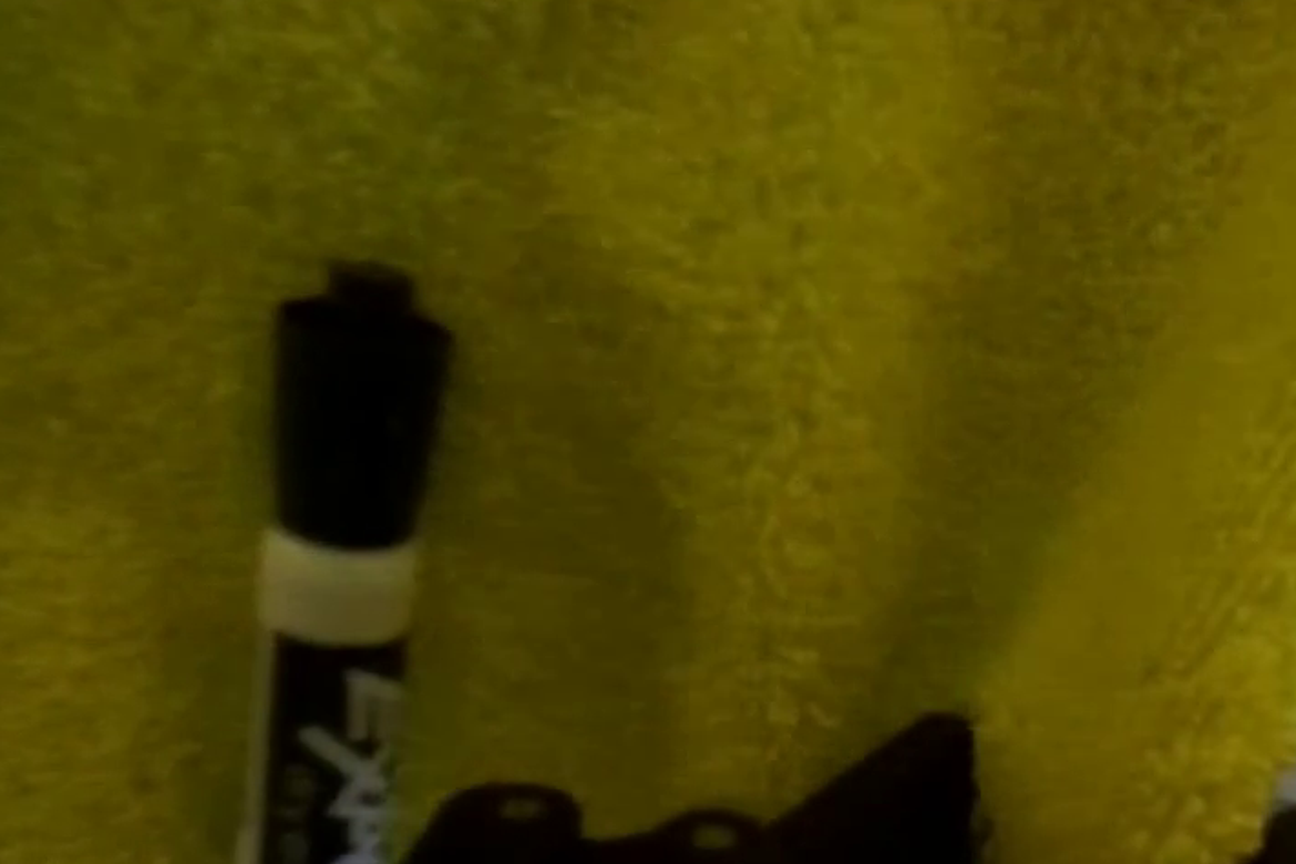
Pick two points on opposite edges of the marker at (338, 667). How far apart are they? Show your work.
True size: about 1.5 cm
Edges: (264, 662), (404, 673)
Apparent size = sqrt((404 - 264)^2 + (673 - 662)^2) = 140 px
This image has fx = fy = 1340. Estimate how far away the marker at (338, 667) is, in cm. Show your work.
Depth = focal length * true size / apparent size = 1340 * 1.5 / 140 = 14.4 cm
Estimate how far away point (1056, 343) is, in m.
0.14
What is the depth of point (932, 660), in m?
0.15
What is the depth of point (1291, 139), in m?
0.13
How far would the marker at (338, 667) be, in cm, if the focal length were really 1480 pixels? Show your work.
Depth = focal length * true size / apparent size = 1480 * 1.5 / 140 = 15.9 cm
